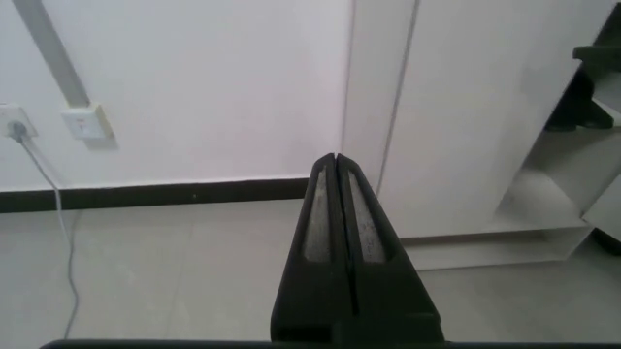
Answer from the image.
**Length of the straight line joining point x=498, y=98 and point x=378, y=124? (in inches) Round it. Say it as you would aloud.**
six inches

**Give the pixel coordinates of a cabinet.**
x=456, y=116

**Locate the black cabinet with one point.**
no black cabinet in view

